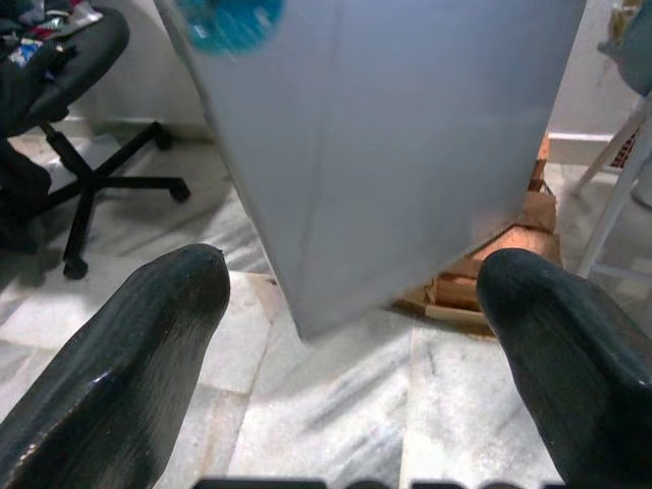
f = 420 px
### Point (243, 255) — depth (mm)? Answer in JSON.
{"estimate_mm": 1092}

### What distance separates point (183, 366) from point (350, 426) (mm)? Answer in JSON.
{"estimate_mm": 782}

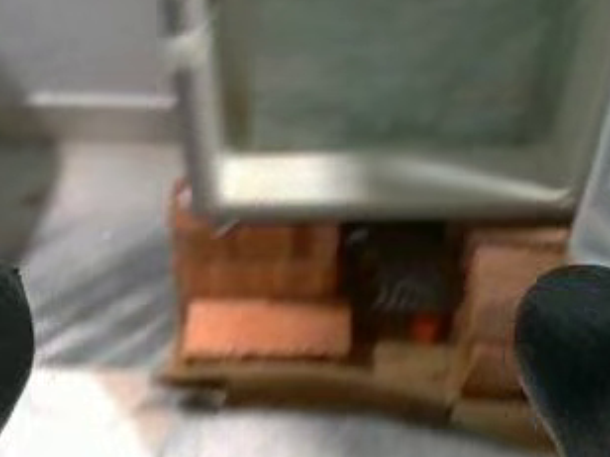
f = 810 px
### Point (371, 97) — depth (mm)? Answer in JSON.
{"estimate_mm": 935}

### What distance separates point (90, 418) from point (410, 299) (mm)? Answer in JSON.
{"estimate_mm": 455}

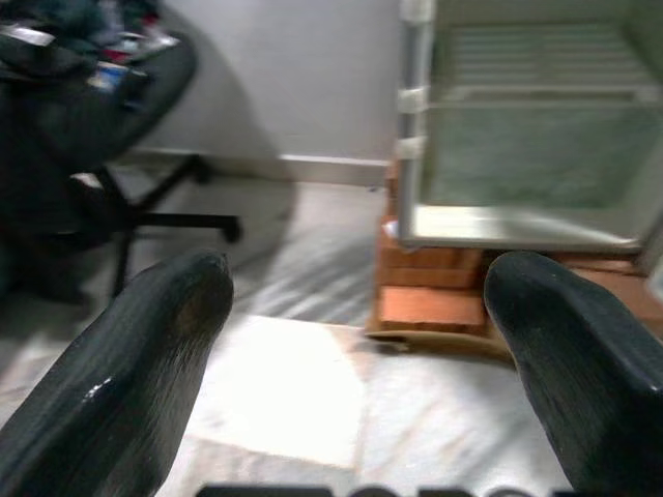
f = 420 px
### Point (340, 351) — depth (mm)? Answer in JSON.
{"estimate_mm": 910}

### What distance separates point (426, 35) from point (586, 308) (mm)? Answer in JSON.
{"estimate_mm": 546}

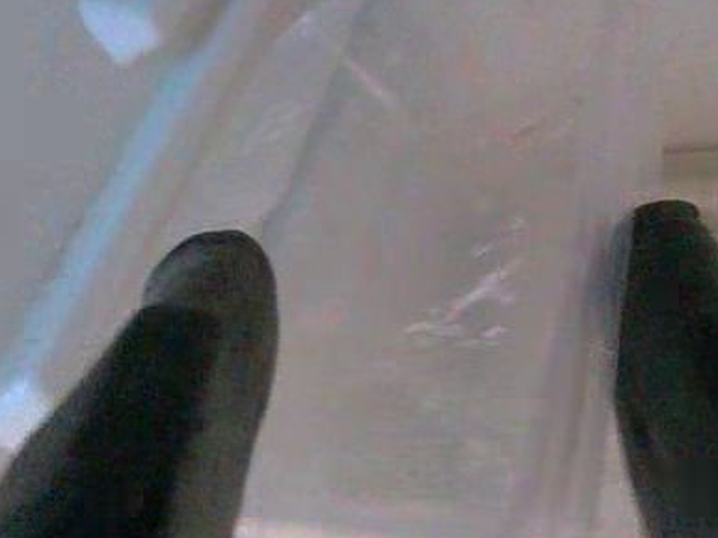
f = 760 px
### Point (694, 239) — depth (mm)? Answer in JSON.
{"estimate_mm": 87}

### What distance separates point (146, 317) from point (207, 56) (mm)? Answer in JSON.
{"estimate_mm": 118}

